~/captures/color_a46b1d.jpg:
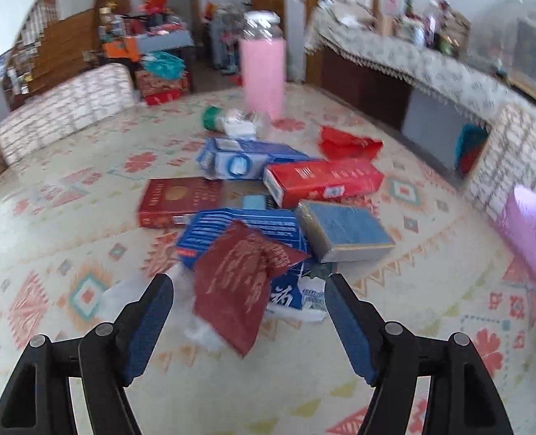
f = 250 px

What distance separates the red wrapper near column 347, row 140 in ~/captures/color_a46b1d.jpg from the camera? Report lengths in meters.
0.332

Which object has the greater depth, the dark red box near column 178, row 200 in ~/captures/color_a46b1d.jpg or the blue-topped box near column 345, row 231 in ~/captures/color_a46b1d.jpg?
dark red box

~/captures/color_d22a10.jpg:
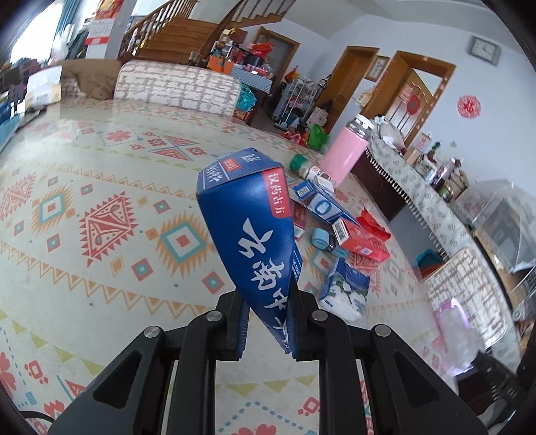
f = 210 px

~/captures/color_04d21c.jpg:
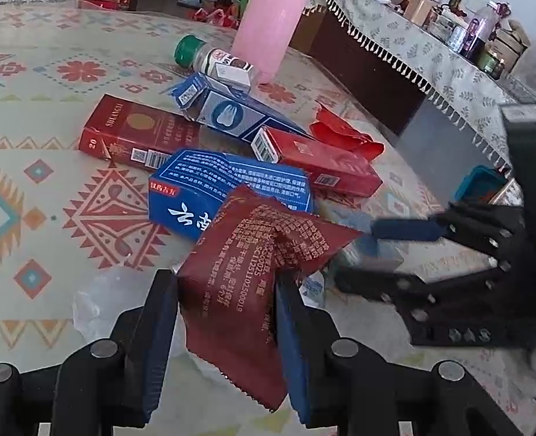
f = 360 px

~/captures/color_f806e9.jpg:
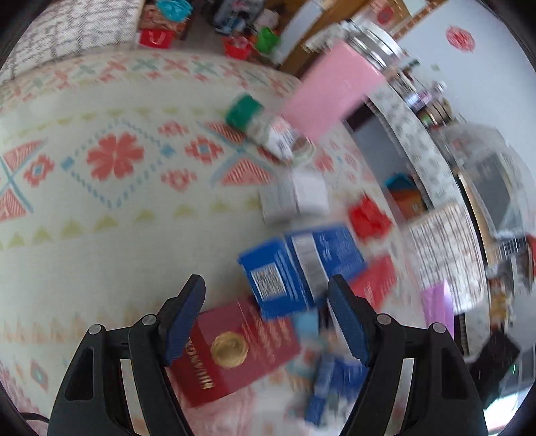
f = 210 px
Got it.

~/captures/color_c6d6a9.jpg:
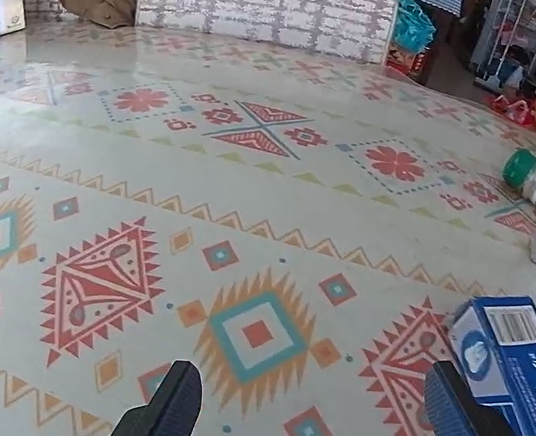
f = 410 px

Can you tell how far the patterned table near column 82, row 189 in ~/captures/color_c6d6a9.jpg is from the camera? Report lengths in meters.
0.274

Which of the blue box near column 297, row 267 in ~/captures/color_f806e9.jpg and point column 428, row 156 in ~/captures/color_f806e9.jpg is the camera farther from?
point column 428, row 156 in ~/captures/color_f806e9.jpg

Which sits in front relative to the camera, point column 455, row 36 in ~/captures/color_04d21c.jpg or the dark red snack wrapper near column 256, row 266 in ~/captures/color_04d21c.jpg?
dark red snack wrapper near column 256, row 266 in ~/captures/color_04d21c.jpg

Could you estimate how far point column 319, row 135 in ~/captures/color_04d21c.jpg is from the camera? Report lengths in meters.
0.395

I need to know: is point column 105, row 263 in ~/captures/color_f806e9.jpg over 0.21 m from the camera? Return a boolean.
false

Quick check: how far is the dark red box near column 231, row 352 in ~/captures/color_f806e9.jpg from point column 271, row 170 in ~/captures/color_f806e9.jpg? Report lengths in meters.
0.174

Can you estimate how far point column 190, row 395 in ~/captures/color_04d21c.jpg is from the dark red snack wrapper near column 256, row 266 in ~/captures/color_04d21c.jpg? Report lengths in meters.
0.095

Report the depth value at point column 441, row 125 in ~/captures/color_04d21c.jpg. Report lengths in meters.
1.661

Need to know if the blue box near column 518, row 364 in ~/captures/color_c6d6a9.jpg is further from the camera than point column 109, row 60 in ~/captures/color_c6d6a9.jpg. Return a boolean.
false

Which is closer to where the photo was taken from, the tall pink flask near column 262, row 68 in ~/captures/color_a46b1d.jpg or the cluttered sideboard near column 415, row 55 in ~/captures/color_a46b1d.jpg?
tall pink flask

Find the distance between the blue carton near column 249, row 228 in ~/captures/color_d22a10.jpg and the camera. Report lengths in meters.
0.074

